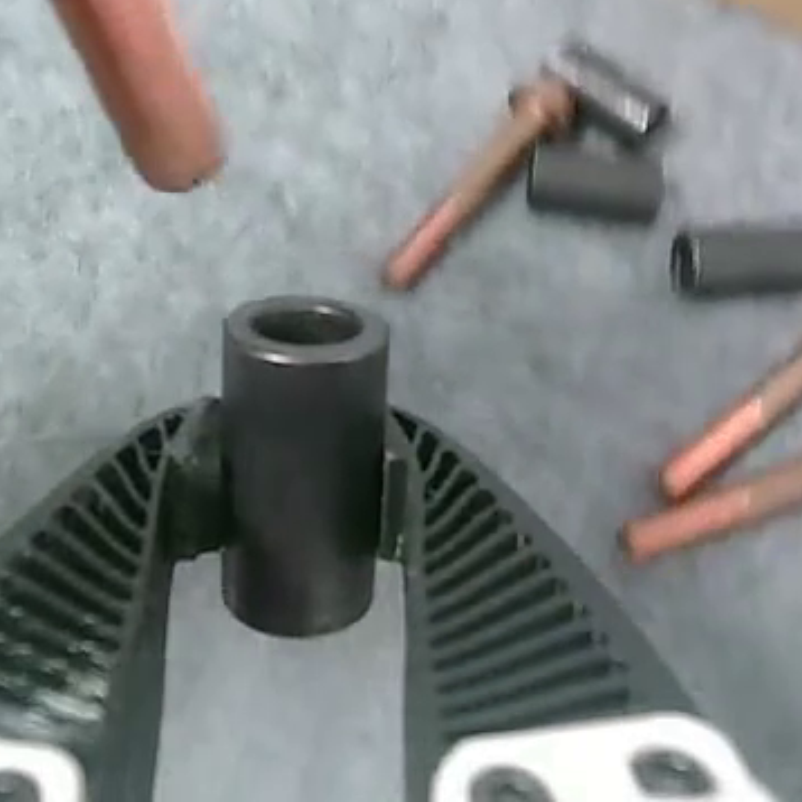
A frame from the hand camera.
What does the upright black cylindrical sleeve measure across? Round it.
Answer:
roughly 2 cm
Please report the distance between the lens and the upright black cylindrical sleeve. Round it.
Answer:
I'd estimate 12 cm.
How long does the upright black cylindrical sleeve measure from end to end? Round it.
Answer:
Maybe 4 cm.
